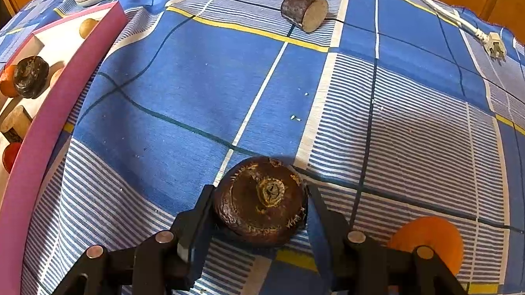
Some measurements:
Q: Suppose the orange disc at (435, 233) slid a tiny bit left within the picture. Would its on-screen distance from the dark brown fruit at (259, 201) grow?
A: no
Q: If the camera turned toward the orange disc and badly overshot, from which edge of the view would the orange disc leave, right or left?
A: left
